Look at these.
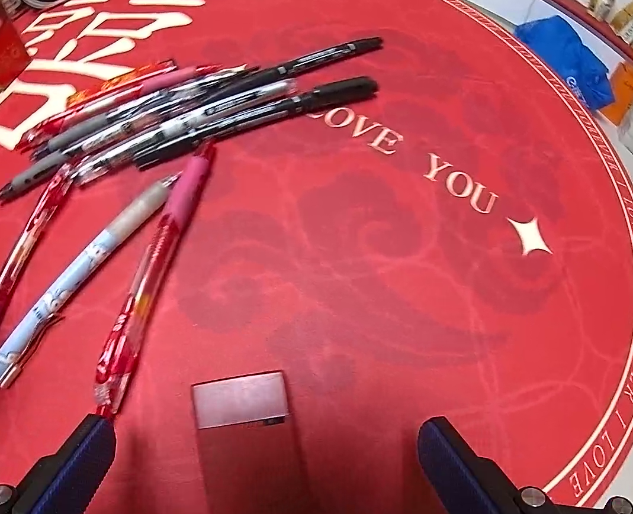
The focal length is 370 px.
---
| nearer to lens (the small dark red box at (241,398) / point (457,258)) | The small dark red box at (241,398) |
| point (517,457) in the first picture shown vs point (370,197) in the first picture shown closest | Point (517,457) in the first picture shown |
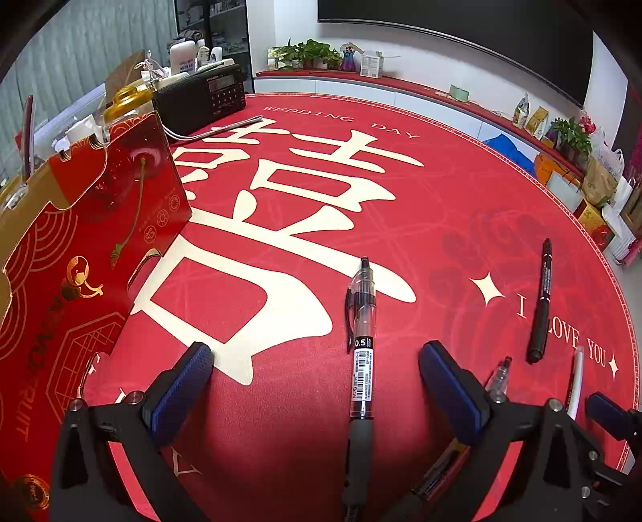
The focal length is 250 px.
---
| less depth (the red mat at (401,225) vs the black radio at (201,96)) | The red mat |
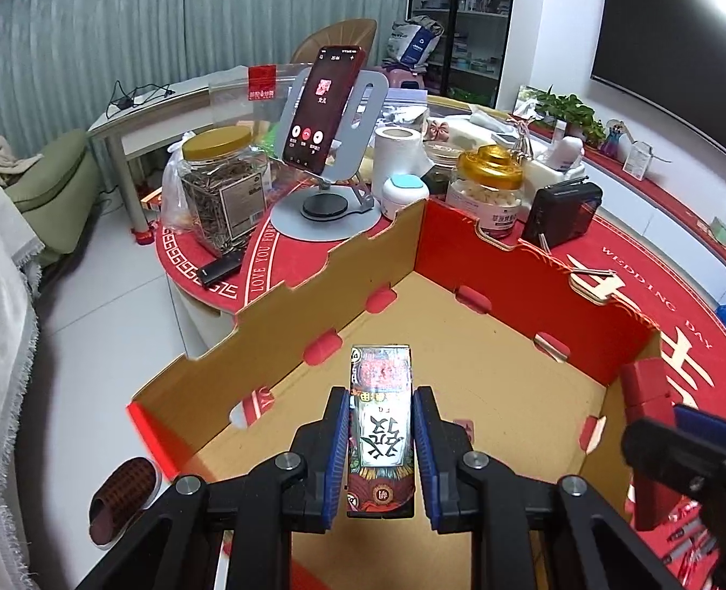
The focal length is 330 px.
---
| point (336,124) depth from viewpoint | 331 mm |
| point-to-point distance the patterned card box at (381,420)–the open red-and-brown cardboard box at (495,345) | 208 mm |
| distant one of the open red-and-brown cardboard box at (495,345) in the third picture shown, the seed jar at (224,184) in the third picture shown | The seed jar |
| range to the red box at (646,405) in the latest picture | 82 mm |
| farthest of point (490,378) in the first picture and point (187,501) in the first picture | Point (490,378) in the first picture |
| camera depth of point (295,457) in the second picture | 86 mm |
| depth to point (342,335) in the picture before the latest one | 120 mm |
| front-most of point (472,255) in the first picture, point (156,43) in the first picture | Point (472,255) in the first picture |
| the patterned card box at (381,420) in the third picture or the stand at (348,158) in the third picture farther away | The stand |
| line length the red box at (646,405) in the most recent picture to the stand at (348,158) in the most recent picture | 332 mm |
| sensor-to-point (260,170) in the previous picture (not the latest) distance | 211 mm |
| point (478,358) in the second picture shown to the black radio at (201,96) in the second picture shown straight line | 431 mm |
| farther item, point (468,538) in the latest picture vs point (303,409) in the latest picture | Point (303,409) in the latest picture |
